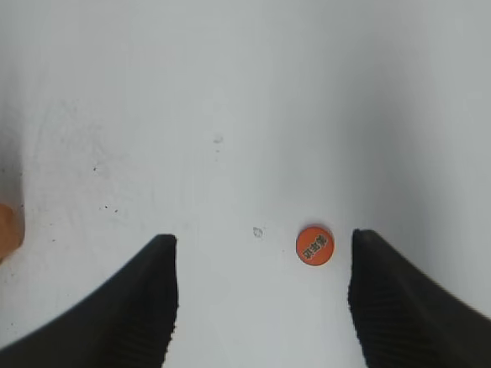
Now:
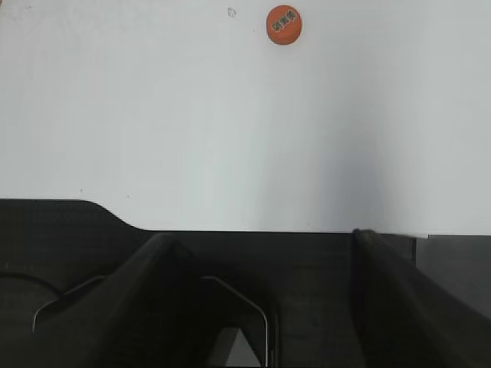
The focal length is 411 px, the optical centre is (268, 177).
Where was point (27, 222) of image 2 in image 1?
out of view
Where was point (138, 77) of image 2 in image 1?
hidden
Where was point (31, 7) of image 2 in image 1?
[50, 235]
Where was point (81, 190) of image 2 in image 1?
out of view
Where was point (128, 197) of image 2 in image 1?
out of view
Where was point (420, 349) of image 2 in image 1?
on the gripper
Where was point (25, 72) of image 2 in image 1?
[54, 306]
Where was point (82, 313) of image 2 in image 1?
on the gripper
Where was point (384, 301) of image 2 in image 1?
on the gripper
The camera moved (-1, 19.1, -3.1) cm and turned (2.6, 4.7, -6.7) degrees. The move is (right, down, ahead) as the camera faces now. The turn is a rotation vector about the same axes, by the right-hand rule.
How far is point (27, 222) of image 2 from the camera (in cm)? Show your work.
In image 1: out of view, so can't triangulate
Depth by eye: about 39.4 cm
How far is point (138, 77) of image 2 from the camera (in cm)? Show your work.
In image 1: hidden, so can't triangulate
Depth by eye: about 35.3 cm
